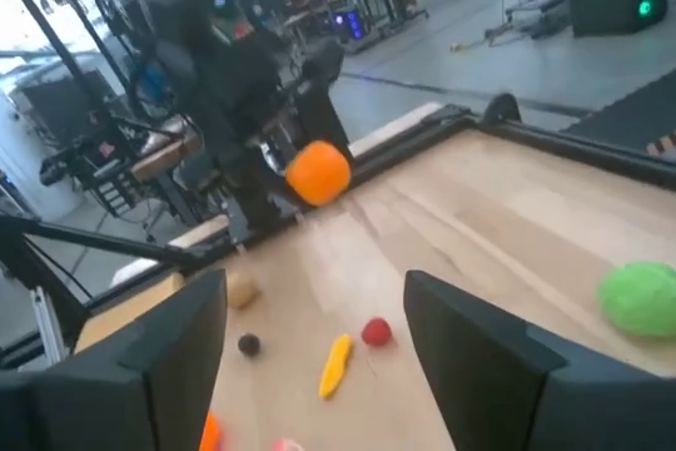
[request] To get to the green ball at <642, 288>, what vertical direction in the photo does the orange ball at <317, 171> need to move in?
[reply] down
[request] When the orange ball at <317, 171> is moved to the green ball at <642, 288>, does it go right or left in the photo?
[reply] right
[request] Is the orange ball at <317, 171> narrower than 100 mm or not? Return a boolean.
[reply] true
